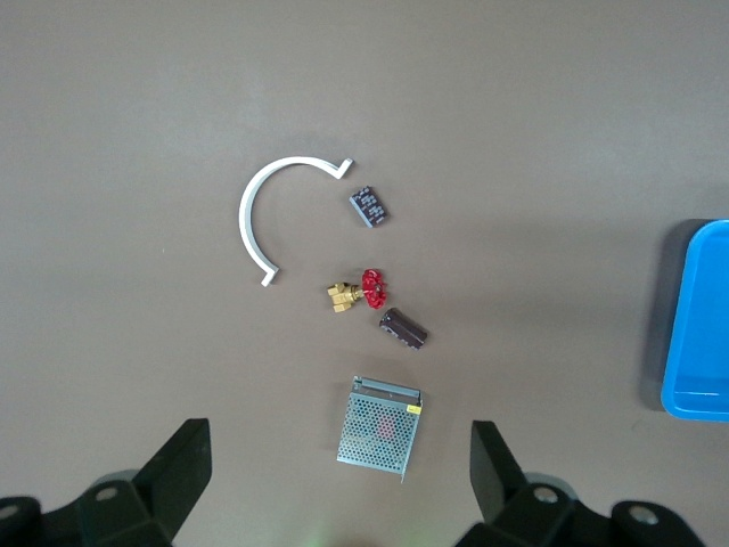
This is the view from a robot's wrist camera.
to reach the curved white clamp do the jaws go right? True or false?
false
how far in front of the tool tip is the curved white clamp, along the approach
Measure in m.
0.398m
